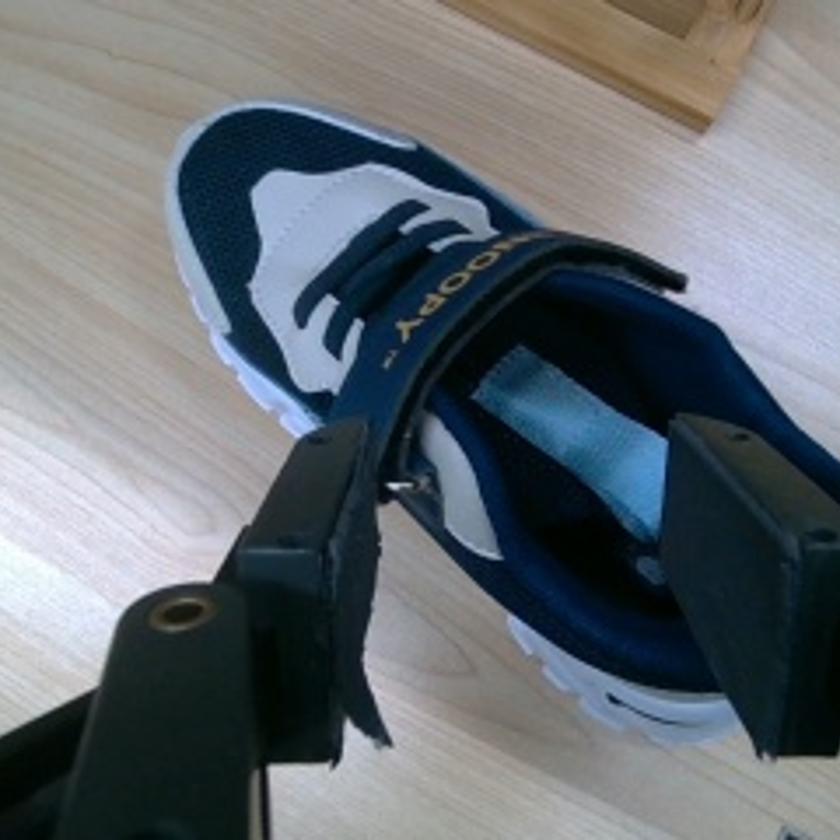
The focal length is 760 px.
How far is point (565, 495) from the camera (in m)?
0.173
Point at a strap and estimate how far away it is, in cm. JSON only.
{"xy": [481, 274], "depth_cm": 14.7}
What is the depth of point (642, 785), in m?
0.220
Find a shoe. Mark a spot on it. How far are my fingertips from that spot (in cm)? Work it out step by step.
Where the fingertips would meet: pixel (517, 463), depth ≈ 11.2 cm
Shoe: pixel (460, 323), depth ≈ 14.1 cm
Ahead = object depth − fingertip depth = 14.1 − 11.2 = 2.9 cm
Right of the fingertips ≈ -0.8 cm
Down from the fingertips ≈ -2.4 cm
Straight-line distance = √(ahead² + right² + down²) = √(2.9² + (-0.8)² + (-2.4)²) = 3.8 cm
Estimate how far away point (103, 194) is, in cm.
24.9
